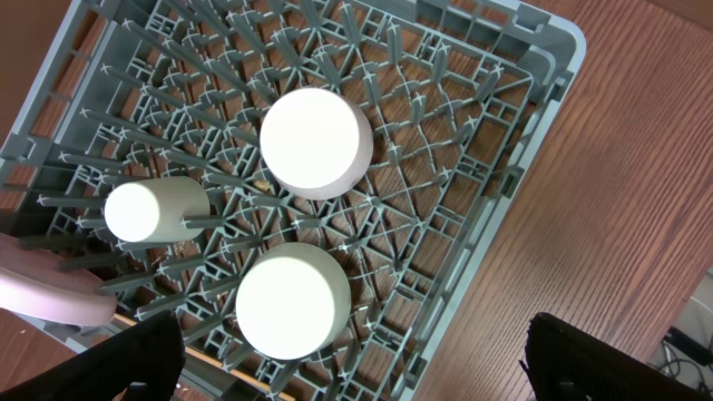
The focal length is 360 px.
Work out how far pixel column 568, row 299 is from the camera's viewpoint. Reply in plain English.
The z-distance from the camera to pixel column 568, row 299 is 40.2 centimeters.
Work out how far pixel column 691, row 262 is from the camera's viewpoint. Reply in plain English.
The z-distance from the camera to pixel column 691, row 262 is 38.5 centimeters.
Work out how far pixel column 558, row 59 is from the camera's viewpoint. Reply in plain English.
The z-distance from the camera to pixel column 558, row 59 is 35.0 centimeters.
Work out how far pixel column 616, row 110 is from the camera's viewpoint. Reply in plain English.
The z-distance from the camera to pixel column 616, row 110 is 40.0 centimeters.
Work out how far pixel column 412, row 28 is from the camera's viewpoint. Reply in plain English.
The z-distance from the camera to pixel column 412, row 28 is 42.2 centimeters.
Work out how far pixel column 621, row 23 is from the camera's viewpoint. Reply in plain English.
The z-distance from the camera to pixel column 621, row 23 is 40.2 centimeters.
